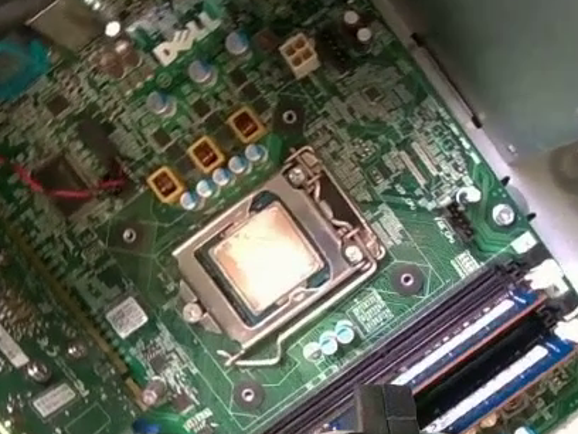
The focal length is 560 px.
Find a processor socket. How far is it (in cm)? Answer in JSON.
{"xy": [295, 247], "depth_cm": 20.6}
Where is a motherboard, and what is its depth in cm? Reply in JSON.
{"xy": [231, 219], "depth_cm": 20.7}
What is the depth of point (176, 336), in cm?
21.3
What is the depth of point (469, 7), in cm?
16.2
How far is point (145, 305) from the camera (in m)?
0.21
